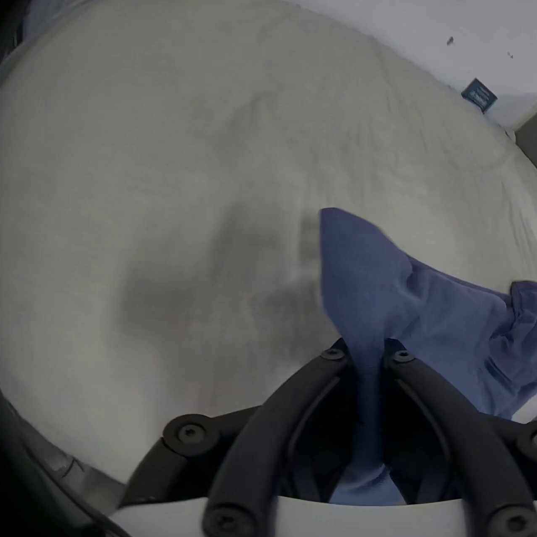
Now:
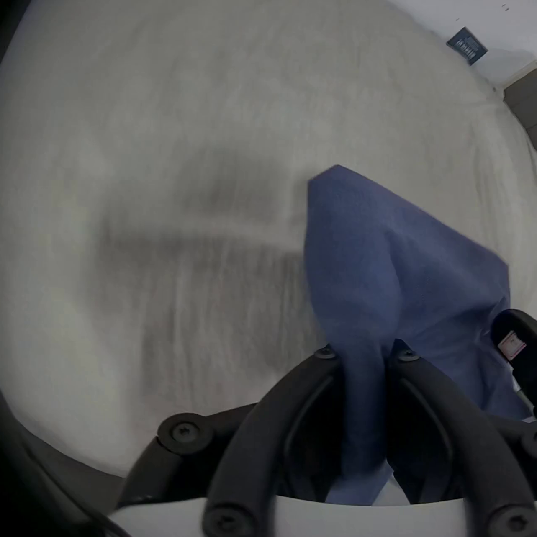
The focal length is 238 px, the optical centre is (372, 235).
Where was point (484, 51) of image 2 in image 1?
[495, 98]
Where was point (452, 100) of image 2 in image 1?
[486, 163]
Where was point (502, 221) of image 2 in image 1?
[534, 262]
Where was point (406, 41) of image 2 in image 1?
[442, 110]
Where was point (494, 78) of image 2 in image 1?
[505, 123]
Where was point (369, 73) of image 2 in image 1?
[435, 155]
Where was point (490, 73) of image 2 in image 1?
[501, 118]
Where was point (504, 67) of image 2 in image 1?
[513, 111]
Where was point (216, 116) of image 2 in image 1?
[366, 209]
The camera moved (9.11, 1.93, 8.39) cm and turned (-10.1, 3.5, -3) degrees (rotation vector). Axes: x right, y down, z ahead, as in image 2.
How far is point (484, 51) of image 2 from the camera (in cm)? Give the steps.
In image 1: (495, 98)
Lens distortion: too large to triangulate
Estimated depth ≈ 82.2 cm
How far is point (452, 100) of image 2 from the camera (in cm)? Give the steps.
In image 1: (486, 163)
Lens distortion: too large to triangulate
Estimated depth ≈ 39.5 cm
